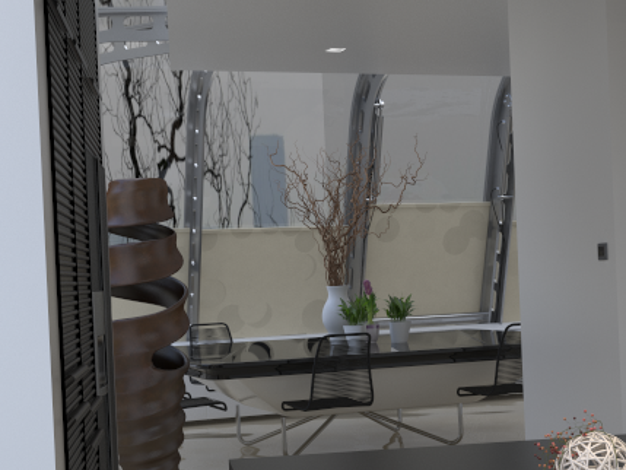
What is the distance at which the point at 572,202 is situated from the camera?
5.70 m

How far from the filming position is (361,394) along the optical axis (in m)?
8.79

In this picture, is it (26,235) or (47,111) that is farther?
(47,111)

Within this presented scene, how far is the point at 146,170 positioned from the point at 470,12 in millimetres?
4069

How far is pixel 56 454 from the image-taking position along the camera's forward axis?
3.44 m

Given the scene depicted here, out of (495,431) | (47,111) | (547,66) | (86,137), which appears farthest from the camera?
(495,431)

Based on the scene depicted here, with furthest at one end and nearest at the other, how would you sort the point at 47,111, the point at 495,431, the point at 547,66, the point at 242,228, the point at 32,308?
the point at 242,228 → the point at 495,431 → the point at 547,66 → the point at 47,111 → the point at 32,308

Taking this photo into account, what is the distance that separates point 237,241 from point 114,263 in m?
5.01

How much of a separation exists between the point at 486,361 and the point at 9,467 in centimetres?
588

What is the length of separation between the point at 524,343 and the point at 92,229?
2523 mm

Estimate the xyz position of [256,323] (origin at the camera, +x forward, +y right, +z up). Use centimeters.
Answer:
(1204, -53, -82)

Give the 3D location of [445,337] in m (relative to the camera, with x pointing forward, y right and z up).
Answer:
(9.81, 1.01, -0.79)

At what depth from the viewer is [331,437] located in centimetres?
1013

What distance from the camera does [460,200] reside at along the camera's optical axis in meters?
12.5

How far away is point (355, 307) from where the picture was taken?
9.14 metres

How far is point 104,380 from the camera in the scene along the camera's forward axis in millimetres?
5228

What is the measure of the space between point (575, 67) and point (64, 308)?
2.71 m

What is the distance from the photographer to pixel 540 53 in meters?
6.13

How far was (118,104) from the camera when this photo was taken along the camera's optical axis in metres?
11.2

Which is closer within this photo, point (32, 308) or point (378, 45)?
point (32, 308)

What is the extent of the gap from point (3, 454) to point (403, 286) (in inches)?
364

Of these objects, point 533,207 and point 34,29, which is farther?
point 533,207

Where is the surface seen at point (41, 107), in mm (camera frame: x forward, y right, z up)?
(3508, -726, 340)
